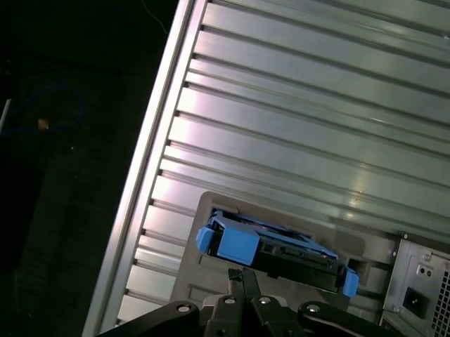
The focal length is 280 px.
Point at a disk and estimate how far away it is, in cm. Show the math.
Position in the image: (295, 256)
Edges: (201, 227), (358, 276)
Size in pixels = √((358 - 201)² + (276 - 227)²) = 164 px
Physical size ≈ 11.4 cm
Distance = focal length × physical size / size in pixels = 280 × 11.4 / 164 = 19.5 cm
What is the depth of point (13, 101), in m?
1.19
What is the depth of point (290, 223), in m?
0.35
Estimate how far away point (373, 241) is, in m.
0.36
